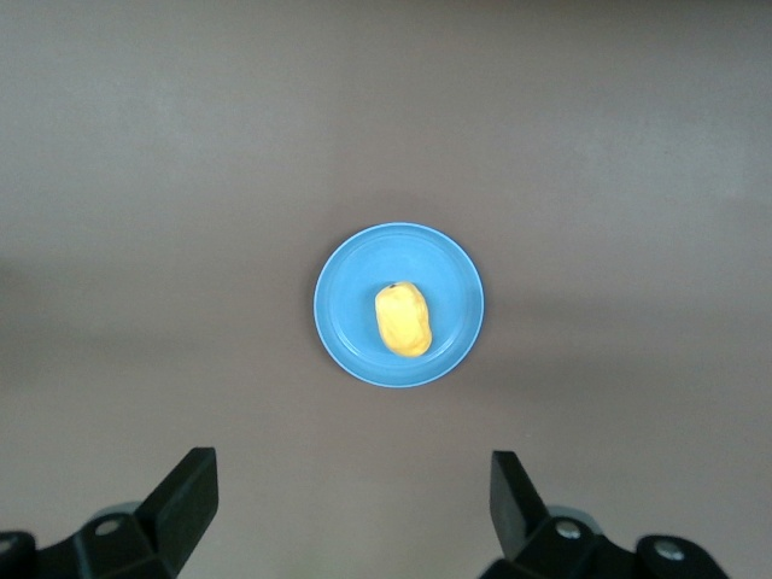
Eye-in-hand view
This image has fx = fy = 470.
The lumpy yellow potato vs the plate at [384, 253]: smaller in real life is the lumpy yellow potato.
In camera directions, the lumpy yellow potato at [401, 304] must be moved to the plate at [384, 253] by 2cm to the left, 6cm up and 3cm forward.
